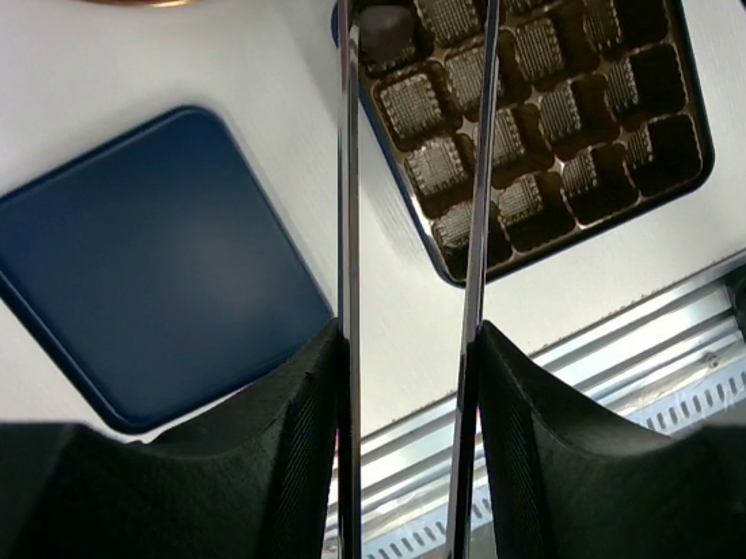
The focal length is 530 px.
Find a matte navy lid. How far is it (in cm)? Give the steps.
Position in the image: (145, 259)
Endpoints: (38, 340), (270, 208)
Apparent size = √((270 - 38)² + (340 - 208)²) = 267 px
True size ≈ 18.7 cm
Depth = focal length · true size / apparent size = 530 · 18.7 / 267 = 37.1 cm
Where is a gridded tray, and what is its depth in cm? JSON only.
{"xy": [601, 137], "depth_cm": 32.4}
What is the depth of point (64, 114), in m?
0.32
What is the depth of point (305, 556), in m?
0.09
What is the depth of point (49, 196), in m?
0.34
